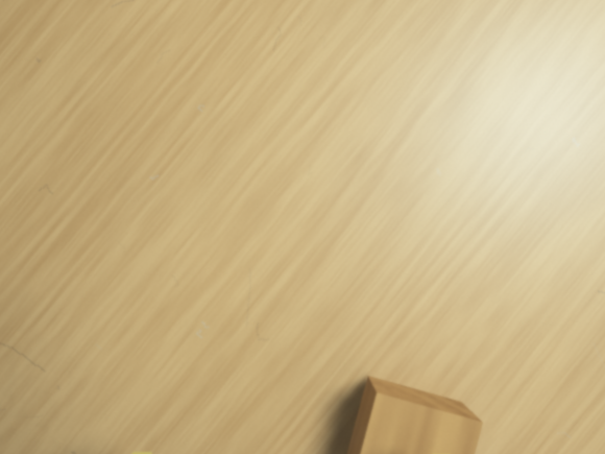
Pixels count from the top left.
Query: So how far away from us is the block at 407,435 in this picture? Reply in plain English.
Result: Approximately 12.3 cm.
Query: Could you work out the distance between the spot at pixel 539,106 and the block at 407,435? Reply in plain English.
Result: Close to 9.6 cm.
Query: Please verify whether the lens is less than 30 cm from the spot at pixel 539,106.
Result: Yes
